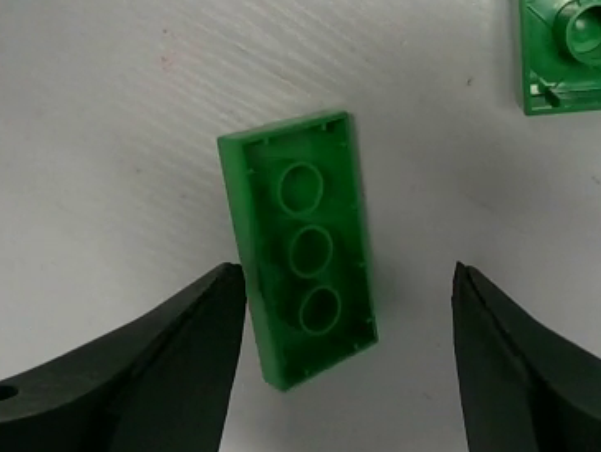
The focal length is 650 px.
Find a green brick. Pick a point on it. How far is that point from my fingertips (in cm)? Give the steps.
Where the fingertips would meet: at (346, 279), depth ≈ 14.9 cm
Green brick: at (292, 172), depth ≈ 15.5 cm
Ahead = object depth − fingertip depth = 15.5 − 14.9 = 0.6 cm
Right of the fingertips ≈ -1.3 cm
Down from the fingertips ≈ -2.5 cm
Distance = √(ahead² + right² + down²) = √(0.6² + (-1.3)² + (-2.5)²) = 2.9 cm
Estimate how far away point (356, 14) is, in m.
0.156
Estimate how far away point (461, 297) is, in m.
0.138
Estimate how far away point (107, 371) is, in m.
0.084
